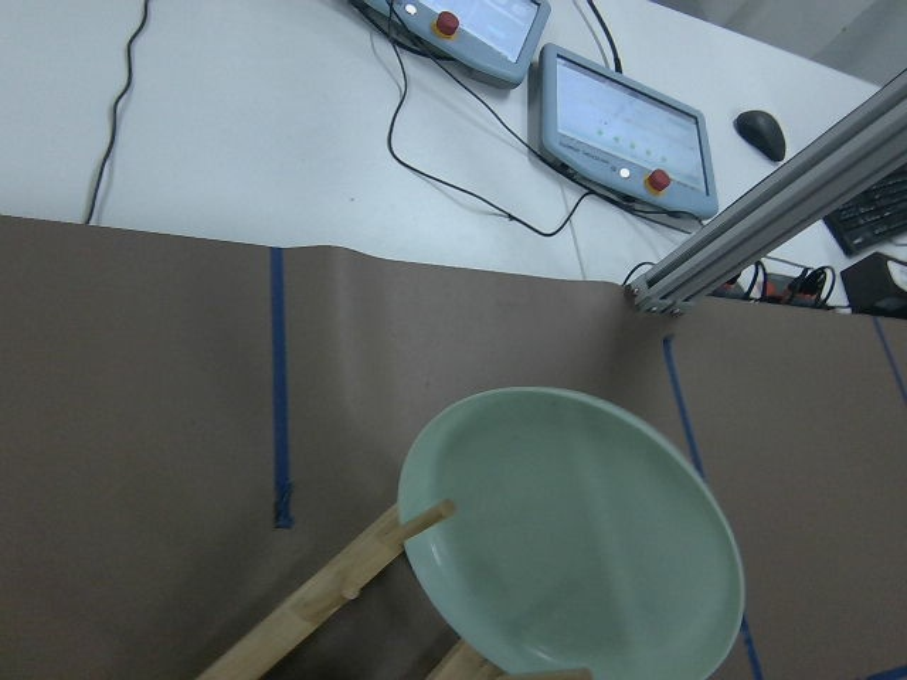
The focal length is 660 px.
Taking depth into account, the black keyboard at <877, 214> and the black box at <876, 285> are 25.4 cm apart.
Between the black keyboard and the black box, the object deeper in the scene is the black keyboard.
